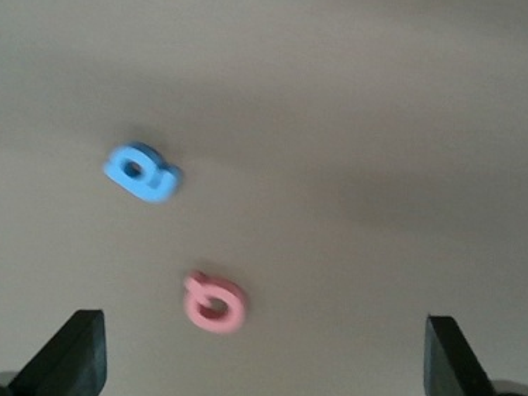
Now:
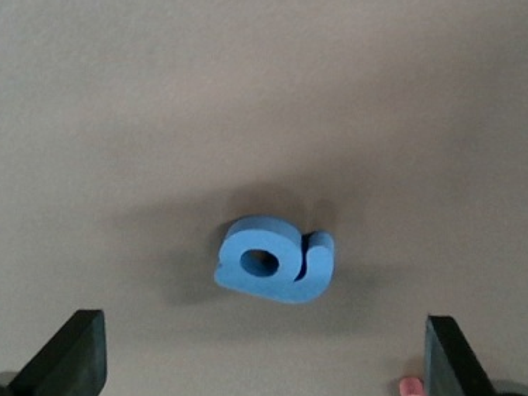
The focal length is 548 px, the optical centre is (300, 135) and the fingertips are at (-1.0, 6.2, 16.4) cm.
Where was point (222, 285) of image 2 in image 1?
[107, 174]
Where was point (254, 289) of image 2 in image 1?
[124, 183]
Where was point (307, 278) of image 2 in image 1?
[157, 189]
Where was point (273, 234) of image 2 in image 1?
[147, 157]
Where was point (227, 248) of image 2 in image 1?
[116, 154]
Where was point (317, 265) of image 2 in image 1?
[166, 184]
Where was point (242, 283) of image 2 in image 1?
[118, 178]
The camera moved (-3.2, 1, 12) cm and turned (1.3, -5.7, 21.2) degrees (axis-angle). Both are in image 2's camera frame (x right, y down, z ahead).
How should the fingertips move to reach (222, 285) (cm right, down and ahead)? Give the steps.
In image 1: (107, 174)
Lens distortion: small
With the camera's turn undone = (107, 174) rotated by (-1.3, 5.7, -21.2) degrees = (193, 241)
Parallax in y = 241 − 285 = -44 px
Pixels from centre = 241 − 135 = 106 px
Depth = (focal length × move down − pixels from centre × move ahead) / parallax = (548 × 1 − 106 × 12) / (-44) = (548 − 1272) / (-44) = -724 / (-44) = 16.5 cm
Right of the camera = (x − centre x) × depth / focal length = (222 − 300) × 16.5 / 548 = -2.3 cm
Down from the camera = (y − centre y) × depth / focal length = (285 − 135) × 16.5 / 548 = 4.5 cm
Offset = (right, down, depth) − fingertips = (-2.3, 4.5, 16.5) − (-1.0, 6.2, 16.4) = (-1.3, -1.7, 0.1) cm
Would the fingertips close on that exact spot? maybe
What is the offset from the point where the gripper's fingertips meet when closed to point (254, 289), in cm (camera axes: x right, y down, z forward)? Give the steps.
In image 1: (124, 183)
Lens distortion: small
With the camera's turn undone = (124, 183) rotated by (-1.3, 5.7, -21.2) degrees = (211, 243)
Parallax in y = 243 − 289 = -46 px
Pixels from centre = 243 − 135 = 108 px
Depth = (focal length × move down − pixels from centre × move ahead) / parallax = (548 × 1 − 108 × 12) / (-46) = (548 − 1296) / (-46) = -748 / (-46) = 16.3 cm
Right of the camera = (x − centre x) × depth / focal length = (254 − 300) × 16.3 / 548 = -1.4 cm
Down from the camera = (y − centre y) × depth / focal length = (289 − 135) × 16.3 / 548 = 4.6 cm
Offset = (right, down, depth) − fingertips = (-1.4, 4.6, 16.3) − (-1.0, 6.2, 16.4) = (-0.4, -1.6, -0.1) cm
Would the fingertips close on that exact spot? maybe
